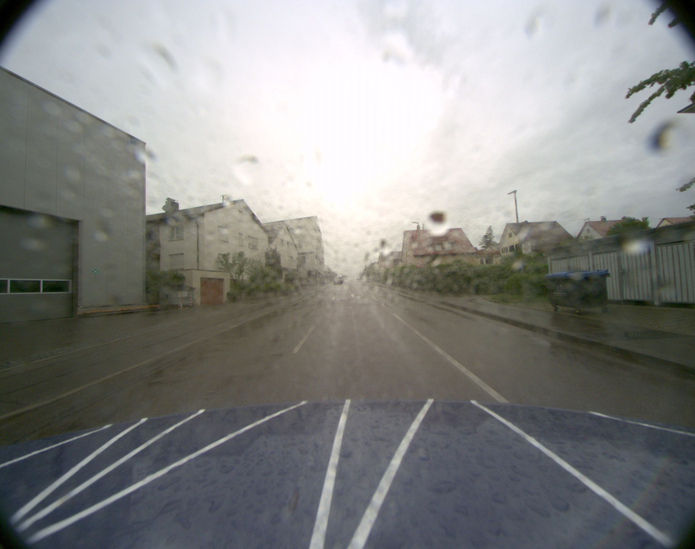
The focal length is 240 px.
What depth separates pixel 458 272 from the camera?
18969 mm

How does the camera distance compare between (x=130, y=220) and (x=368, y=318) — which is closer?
(x=368, y=318)

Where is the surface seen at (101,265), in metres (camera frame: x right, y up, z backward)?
(-13.60, 0.63, -13.42)

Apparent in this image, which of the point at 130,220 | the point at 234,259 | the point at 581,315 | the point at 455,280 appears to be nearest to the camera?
the point at 581,315

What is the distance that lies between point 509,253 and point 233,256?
47.2 metres

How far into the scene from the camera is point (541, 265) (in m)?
18.5

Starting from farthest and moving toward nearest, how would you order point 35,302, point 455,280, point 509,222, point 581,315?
point 509,222, point 455,280, point 35,302, point 581,315

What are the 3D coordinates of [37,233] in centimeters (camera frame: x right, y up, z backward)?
(-1467, 205, -1149)

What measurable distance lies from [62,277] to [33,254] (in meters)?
1.39

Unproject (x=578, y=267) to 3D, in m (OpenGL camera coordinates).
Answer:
(8.84, 0.38, -9.39)

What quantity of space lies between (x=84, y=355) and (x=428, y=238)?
4235 cm

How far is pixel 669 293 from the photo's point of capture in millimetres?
6798

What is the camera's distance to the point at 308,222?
5723cm

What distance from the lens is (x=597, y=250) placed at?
8686mm

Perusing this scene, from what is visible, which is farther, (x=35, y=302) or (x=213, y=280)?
(x=213, y=280)

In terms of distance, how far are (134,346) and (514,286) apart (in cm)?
1558

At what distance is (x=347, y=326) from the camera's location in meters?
8.24

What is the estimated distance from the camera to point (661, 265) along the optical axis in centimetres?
693

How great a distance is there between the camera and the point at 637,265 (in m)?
7.52

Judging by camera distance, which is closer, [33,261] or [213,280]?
[33,261]

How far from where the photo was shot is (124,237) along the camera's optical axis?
1457cm

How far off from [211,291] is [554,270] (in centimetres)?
2194

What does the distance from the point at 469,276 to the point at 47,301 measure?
2478cm
